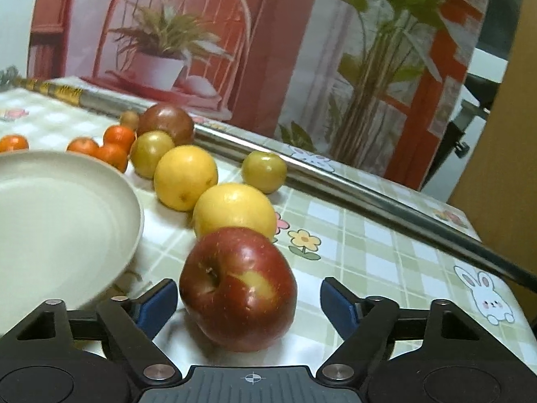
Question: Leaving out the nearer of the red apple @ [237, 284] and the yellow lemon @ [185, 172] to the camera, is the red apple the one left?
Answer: no

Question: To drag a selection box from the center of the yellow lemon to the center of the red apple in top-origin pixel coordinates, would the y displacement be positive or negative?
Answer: positive

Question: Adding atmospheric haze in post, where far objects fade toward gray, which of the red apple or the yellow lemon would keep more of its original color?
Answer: the red apple

